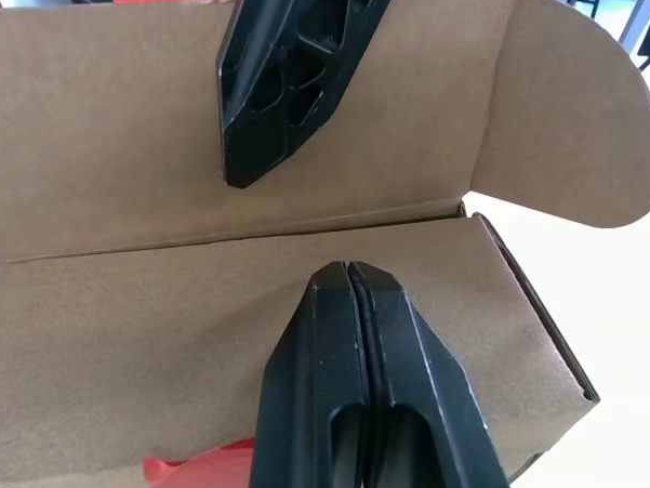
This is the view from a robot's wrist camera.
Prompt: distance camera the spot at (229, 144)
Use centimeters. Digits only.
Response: 10.1

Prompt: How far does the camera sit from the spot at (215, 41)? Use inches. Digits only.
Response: 3.8

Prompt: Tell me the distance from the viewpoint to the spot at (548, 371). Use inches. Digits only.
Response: 3.6

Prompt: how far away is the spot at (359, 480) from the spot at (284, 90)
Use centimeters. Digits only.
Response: 7.7

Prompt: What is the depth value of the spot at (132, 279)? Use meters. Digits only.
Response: 0.111

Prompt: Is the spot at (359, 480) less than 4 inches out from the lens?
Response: yes

